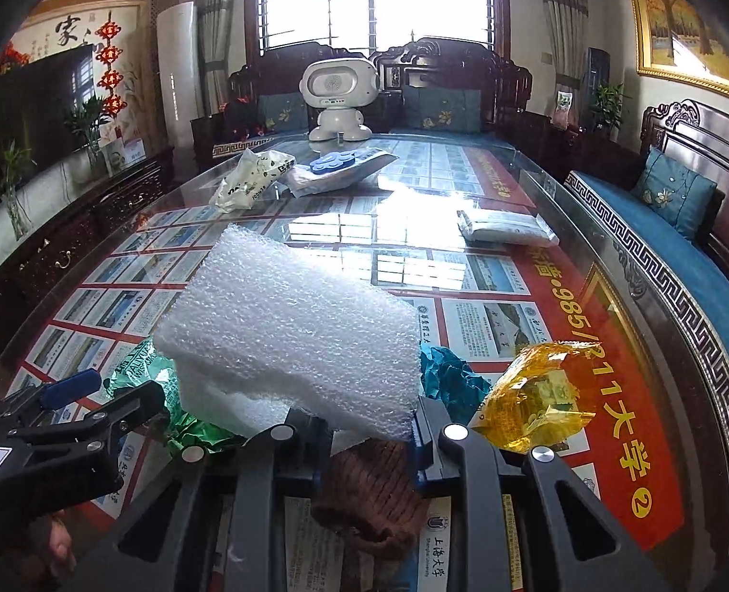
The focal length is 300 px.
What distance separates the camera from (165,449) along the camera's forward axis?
0.15 meters

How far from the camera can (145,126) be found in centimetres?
159.8

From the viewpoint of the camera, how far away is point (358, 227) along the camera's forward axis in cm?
37.1

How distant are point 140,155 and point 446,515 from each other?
2.32m

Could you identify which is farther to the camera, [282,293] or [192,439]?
[192,439]

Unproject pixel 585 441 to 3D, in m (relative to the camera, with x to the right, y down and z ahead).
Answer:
(0.154, 0.100, 0.143)

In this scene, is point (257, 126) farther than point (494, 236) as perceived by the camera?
Yes

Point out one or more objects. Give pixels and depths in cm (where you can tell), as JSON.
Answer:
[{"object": "yellow wrapper", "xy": [532, 399]}, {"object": "white foam block", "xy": [294, 333], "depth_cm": 8.3}, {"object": "teal wrapper", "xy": [449, 372], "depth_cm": 15.6}]

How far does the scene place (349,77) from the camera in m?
0.73

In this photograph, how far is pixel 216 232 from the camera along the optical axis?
38.3 cm

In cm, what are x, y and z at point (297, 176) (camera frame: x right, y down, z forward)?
(-11.1, -19.7, 44.8)

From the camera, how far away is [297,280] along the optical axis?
0.10 m

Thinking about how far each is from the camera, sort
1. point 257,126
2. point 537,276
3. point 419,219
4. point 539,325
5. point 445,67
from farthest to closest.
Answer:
point 257,126
point 445,67
point 419,219
point 537,276
point 539,325

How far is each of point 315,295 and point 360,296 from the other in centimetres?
1.6

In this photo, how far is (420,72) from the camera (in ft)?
5.05

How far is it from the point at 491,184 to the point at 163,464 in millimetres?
655

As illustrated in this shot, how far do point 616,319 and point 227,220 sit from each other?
1.763ft

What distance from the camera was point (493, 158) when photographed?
2.436 ft
